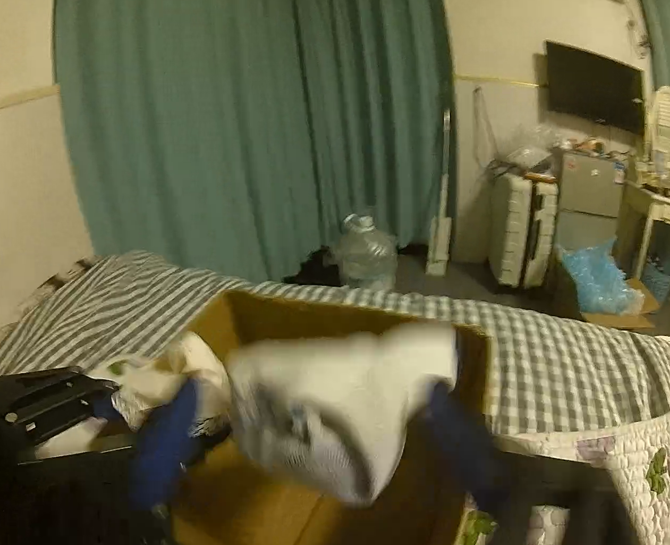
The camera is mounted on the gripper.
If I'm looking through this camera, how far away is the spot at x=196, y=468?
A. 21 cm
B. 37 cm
A.
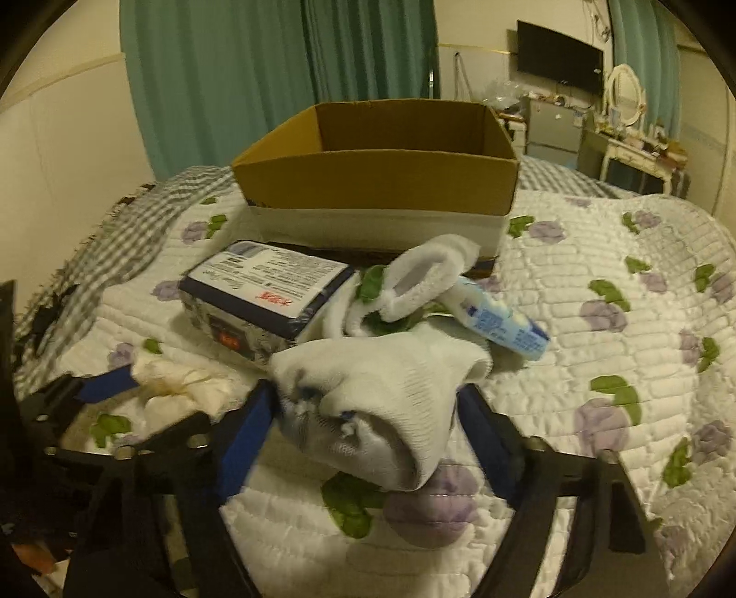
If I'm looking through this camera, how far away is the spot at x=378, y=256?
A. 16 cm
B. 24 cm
B.
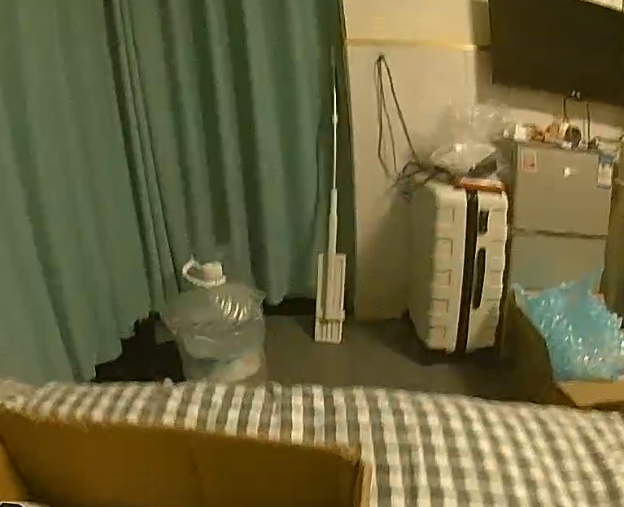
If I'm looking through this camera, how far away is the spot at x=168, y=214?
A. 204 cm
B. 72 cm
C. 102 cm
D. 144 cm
A.
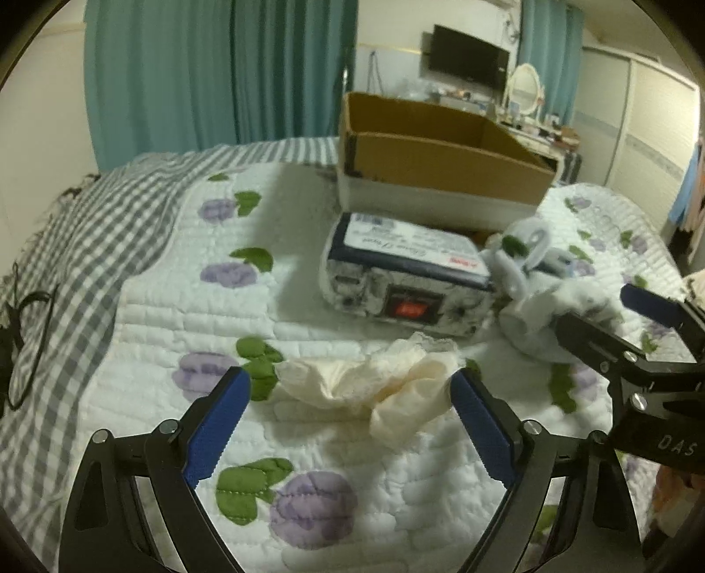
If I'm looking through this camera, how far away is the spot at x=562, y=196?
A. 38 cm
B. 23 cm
A.
